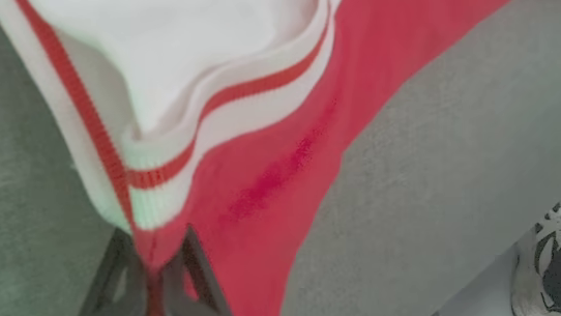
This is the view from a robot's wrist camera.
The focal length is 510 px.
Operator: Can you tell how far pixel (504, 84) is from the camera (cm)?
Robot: From the viewpoint of this photo, pixel (504, 84) is 27.1 centimetres away.
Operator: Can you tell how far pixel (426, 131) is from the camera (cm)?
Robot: From the viewpoint of this photo, pixel (426, 131) is 22.5 centimetres away.
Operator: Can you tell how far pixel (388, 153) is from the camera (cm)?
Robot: From the viewpoint of this photo, pixel (388, 153) is 20.7 centimetres away.
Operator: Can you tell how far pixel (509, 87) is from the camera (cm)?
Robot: From the viewpoint of this photo, pixel (509, 87) is 27.4 centimetres away.
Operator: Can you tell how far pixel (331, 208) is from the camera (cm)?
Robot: From the viewpoint of this photo, pixel (331, 208) is 18.6 centimetres away.
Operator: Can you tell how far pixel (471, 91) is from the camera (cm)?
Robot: From the viewpoint of this photo, pixel (471, 91) is 24.8 centimetres away.
